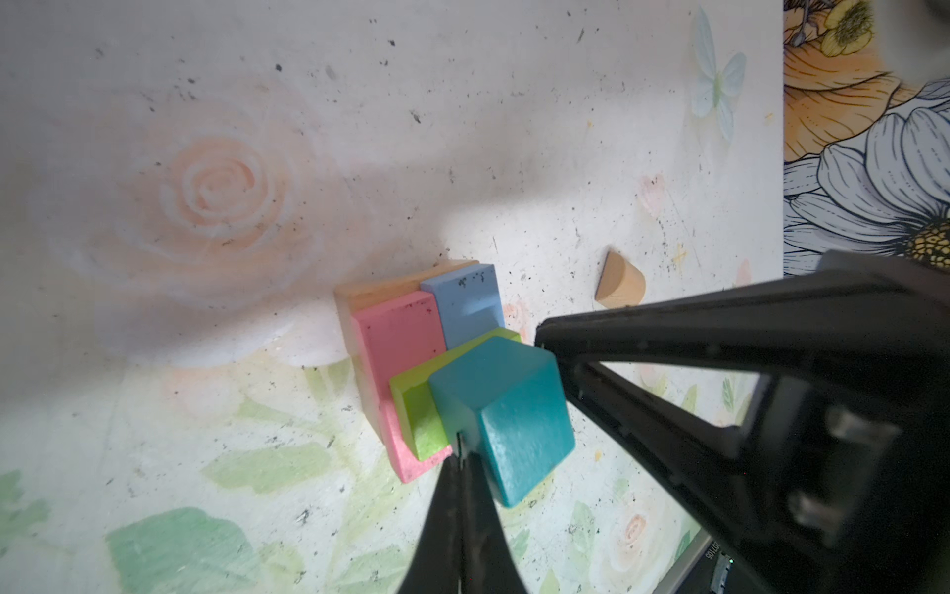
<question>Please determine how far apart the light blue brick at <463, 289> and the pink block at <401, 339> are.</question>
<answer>Approx. 29mm.</answer>
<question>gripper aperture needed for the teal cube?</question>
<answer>Approx. 31mm.</answer>
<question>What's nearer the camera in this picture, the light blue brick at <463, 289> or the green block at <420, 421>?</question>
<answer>The green block.</answer>
